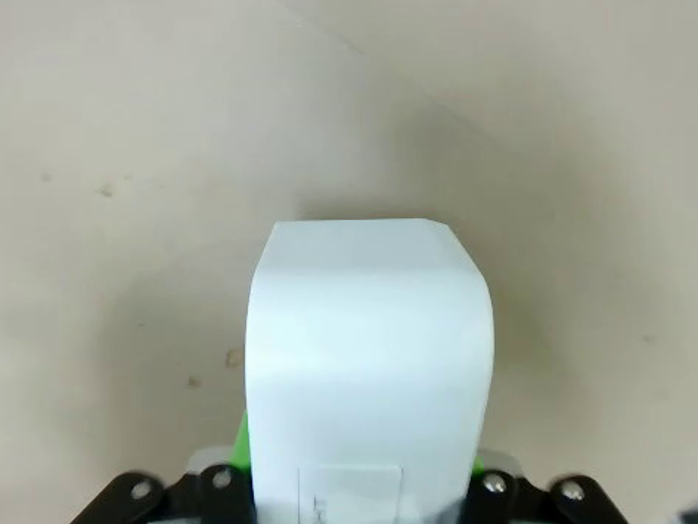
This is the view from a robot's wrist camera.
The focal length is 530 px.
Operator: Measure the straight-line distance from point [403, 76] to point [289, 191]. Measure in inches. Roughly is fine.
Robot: 2 in.
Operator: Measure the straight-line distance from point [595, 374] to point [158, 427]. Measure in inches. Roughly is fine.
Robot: 7 in.
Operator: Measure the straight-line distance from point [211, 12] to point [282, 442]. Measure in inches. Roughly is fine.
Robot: 5 in.
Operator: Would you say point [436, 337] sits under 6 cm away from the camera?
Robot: No.
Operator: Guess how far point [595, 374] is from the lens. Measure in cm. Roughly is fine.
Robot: 20 cm.
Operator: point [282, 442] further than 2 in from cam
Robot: Yes.
